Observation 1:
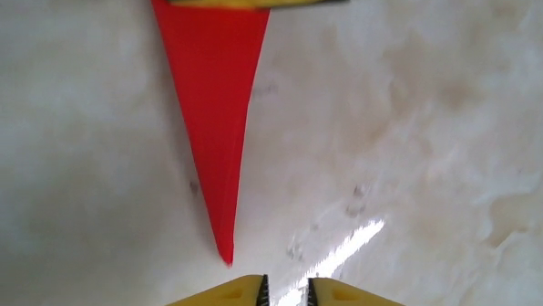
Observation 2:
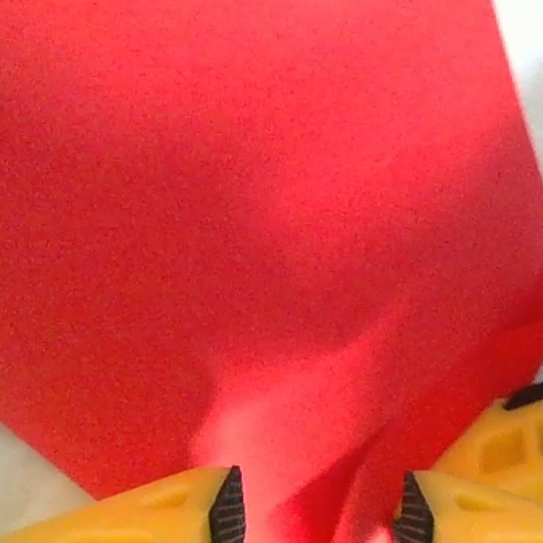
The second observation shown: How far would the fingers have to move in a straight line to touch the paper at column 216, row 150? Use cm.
5.3 cm, roughly.

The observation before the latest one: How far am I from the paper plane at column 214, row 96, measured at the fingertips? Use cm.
10.1 cm.

